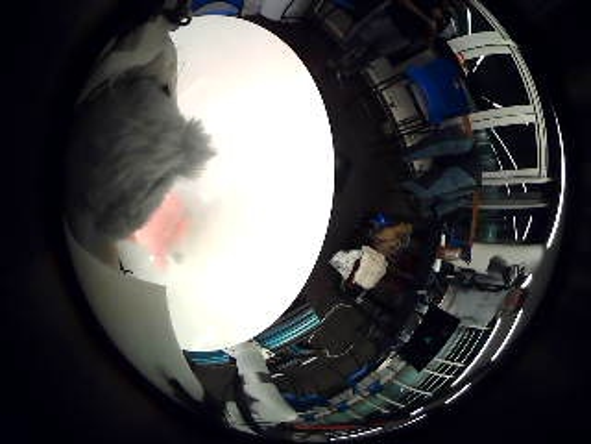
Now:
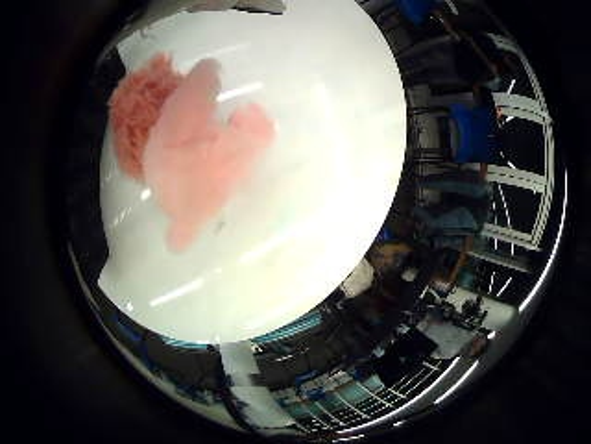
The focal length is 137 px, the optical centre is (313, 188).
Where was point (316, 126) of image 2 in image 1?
[221, 171]
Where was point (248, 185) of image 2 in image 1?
[192, 227]
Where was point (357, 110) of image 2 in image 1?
[255, 138]
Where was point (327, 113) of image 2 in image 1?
[227, 156]
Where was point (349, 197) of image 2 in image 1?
[272, 212]
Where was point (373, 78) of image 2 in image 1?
[270, 97]
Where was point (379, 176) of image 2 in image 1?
[301, 183]
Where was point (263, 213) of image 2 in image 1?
[207, 242]
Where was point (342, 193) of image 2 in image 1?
[262, 211]
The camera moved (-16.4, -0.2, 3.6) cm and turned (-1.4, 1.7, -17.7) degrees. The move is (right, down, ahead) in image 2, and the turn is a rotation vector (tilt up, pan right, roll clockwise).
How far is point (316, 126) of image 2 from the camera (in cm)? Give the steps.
In image 1: (221, 171)
Lens distortion: too large to triangulate
Estimated depth ≈ 18.4 cm
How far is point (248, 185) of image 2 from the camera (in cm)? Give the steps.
In image 1: (192, 227)
Lens distortion: too large to triangulate
Estimated depth ≈ 15.4 cm
